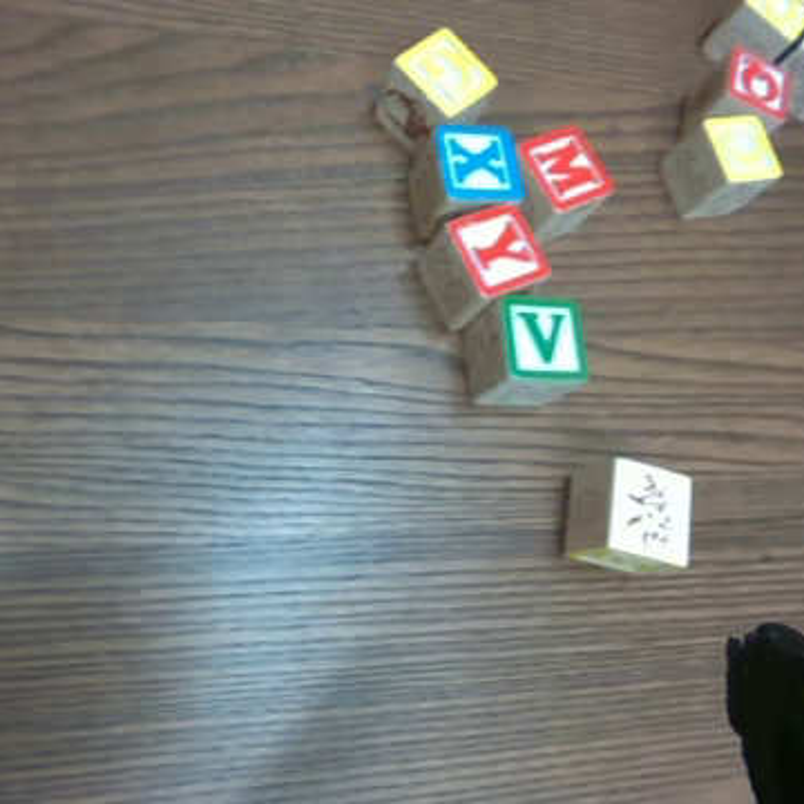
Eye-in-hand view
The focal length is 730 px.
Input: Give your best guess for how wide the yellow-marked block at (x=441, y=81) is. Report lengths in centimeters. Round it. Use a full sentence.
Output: For the yellow-marked block at (x=441, y=81), the width is 4 cm.
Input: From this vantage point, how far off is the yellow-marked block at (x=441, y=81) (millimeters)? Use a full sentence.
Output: The estimated depth of the yellow-marked block at (x=441, y=81) from the camera is 261 mm.
